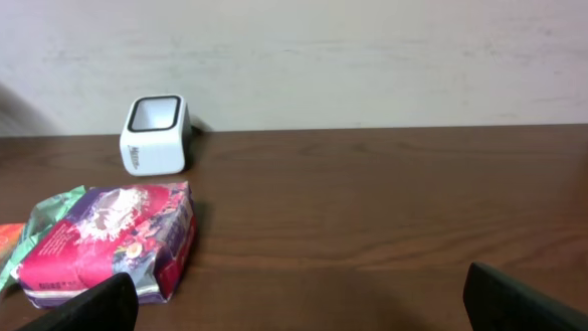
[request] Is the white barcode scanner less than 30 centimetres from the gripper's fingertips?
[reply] No.
